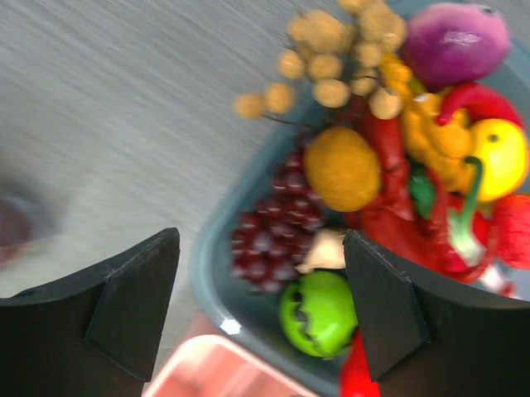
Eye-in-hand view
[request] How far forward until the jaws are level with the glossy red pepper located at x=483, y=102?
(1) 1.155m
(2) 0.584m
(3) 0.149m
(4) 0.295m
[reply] (3) 0.149m
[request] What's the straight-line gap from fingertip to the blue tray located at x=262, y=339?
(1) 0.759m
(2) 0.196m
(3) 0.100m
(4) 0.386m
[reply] (2) 0.196m
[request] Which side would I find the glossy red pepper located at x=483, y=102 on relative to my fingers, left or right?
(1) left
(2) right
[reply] (2) right
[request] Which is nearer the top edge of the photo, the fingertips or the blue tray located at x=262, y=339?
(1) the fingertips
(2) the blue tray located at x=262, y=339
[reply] (1) the fingertips
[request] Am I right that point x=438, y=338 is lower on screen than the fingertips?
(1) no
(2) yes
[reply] (2) yes
